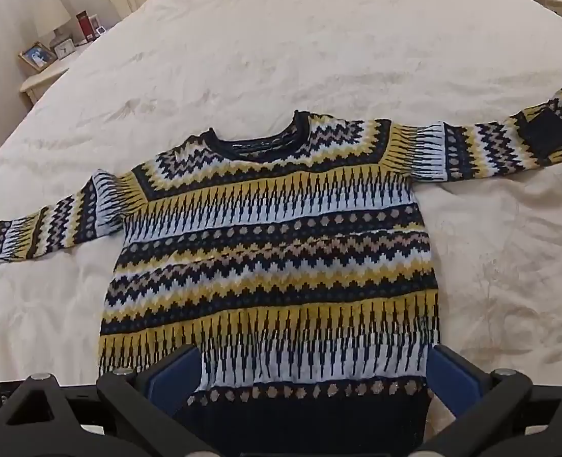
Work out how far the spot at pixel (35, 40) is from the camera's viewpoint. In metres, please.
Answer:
1.496 m
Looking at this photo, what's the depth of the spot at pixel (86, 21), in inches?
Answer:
60.7 in
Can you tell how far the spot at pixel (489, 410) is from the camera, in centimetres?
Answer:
6.5 cm
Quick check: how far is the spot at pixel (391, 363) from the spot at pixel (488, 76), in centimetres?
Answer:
58.4 cm
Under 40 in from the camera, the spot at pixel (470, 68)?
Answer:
yep
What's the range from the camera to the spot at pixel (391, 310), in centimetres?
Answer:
33.9 cm
